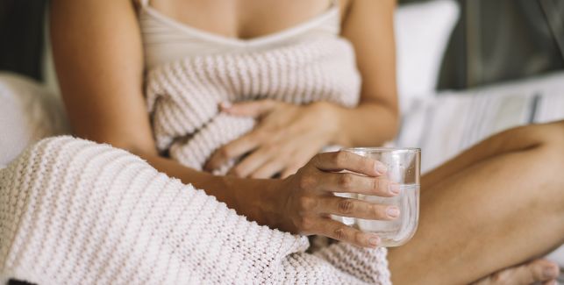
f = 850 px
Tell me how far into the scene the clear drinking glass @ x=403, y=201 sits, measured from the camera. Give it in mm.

Close to 846 mm.

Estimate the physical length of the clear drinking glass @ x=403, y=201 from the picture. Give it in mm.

It's about 98 mm long.

